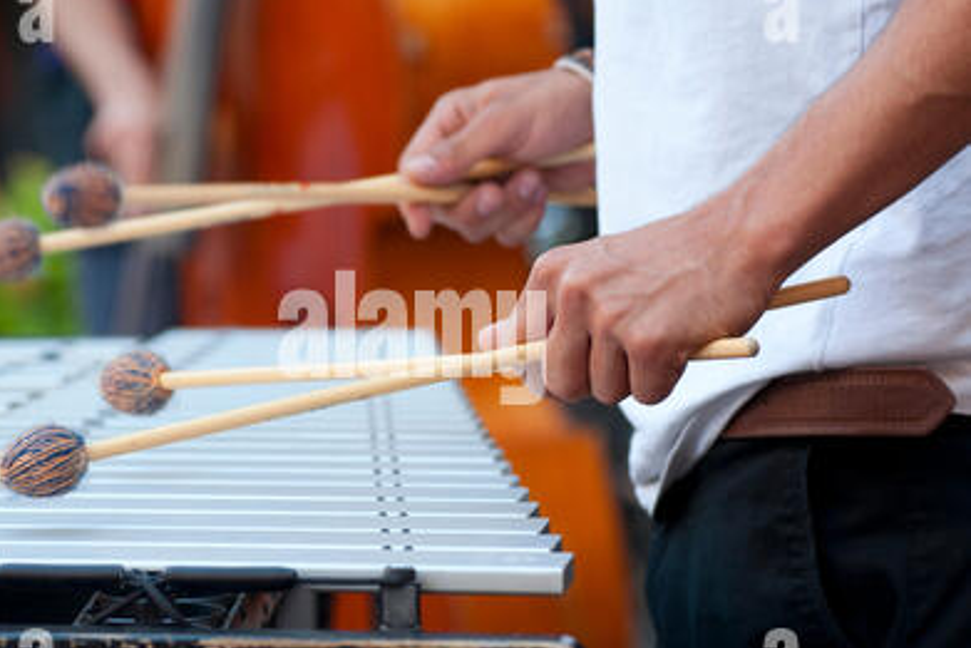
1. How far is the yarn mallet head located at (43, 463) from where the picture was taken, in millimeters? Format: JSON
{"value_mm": 970}
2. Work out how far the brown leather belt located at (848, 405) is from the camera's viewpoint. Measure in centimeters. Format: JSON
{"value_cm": 99.2}
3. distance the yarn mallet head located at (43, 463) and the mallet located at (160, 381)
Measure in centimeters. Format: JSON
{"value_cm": 10.5}
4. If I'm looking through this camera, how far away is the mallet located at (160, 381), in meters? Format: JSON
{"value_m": 1.062}
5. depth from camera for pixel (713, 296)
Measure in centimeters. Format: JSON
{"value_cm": 91.6}
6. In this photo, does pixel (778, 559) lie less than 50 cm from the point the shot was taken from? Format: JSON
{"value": false}
